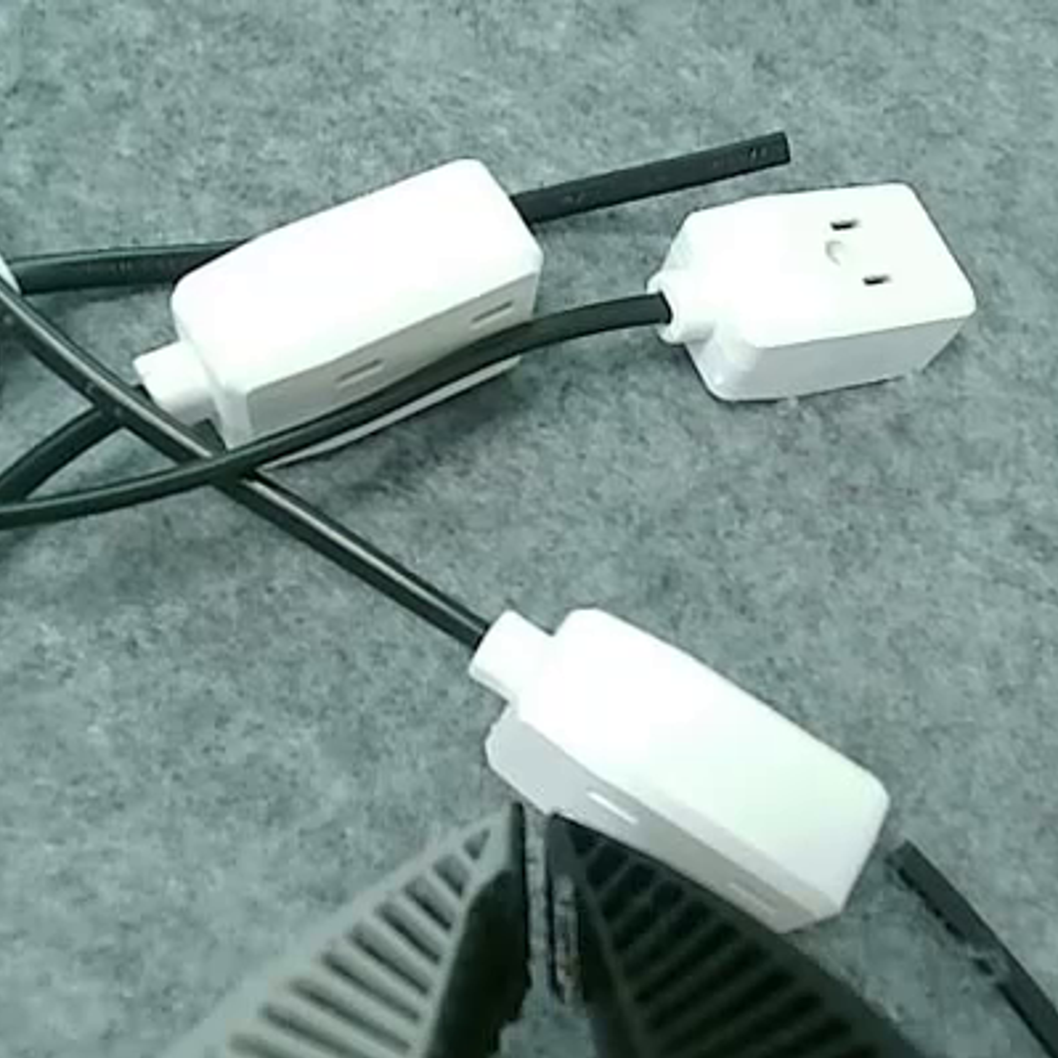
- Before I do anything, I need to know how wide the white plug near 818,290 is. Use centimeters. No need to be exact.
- 3 centimeters
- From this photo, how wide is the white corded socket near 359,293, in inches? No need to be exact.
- 1 inch
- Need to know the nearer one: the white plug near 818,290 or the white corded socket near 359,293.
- The white corded socket
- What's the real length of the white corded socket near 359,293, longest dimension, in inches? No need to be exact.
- 2 inches
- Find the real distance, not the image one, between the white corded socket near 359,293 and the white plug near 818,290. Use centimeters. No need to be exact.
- 8 centimeters
